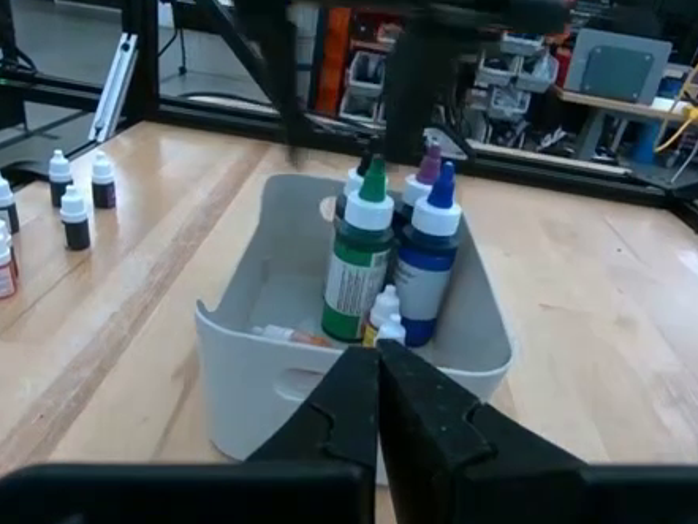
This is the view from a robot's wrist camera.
Operator: The spot at [583, 176] or the gray tray at [290, 385], which one's closer?
Robot: gray tray at [290, 385]
Operator: I'd like the distance from the camera to the spot at [244, 350]. (in cm)
Robot: 20.0
Operator: In this picture, how far from the camera is the spot at [531, 184] (cm)?
Robot: 70.3
Operator: Estimate the camera's range to the spot at [168, 140]. (in cm)
Robot: 63.5
Operator: I want to know how far the spot at [133, 18] is from the camera. (in cm)
Robot: 62.1
